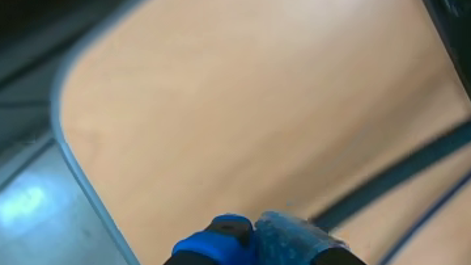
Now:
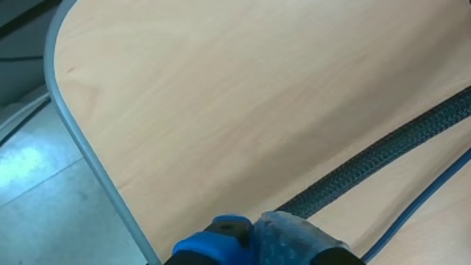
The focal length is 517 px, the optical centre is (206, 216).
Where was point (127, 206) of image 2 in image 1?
[128, 245]
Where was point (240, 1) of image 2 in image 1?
[232, 53]
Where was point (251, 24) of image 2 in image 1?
[243, 73]
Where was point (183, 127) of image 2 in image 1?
[181, 170]
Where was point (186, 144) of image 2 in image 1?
[184, 186]
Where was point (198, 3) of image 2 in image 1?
[193, 55]
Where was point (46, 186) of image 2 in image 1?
[51, 224]
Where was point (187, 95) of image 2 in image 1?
[184, 139]
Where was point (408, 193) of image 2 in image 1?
[397, 229]
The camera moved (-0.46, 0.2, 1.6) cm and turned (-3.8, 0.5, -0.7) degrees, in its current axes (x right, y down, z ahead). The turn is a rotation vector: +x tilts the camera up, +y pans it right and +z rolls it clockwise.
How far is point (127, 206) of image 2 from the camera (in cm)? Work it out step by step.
Same point in image 1: (128, 245)
Lens distortion: small
With the camera's turn undone = (128, 245) rotated by (3.8, -0.5, 0.7) degrees = (123, 210)
Parallax in x = 123 - 127 = -4 px, too small to triangulate
Estimated depth ≈ 32.8 cm
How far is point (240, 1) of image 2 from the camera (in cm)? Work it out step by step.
Same point in image 1: (232, 53)
Lens distortion: small
With the camera's turn undone = (232, 53) rotated by (3.8, -0.5, 0.7) degrees = (230, 15)
Parallax in y = 15 - 1 = 14 px
Pixels from centre = 15 - 216 = -201 px
Depth = (focal length · move down - pixels from centre · move ahead) / parallax = (517 · 0.2 - (-201) · 1.6) / 14 = (103.4 - (-321.6)) / 14 = 425 / 14 = 30.4 cm
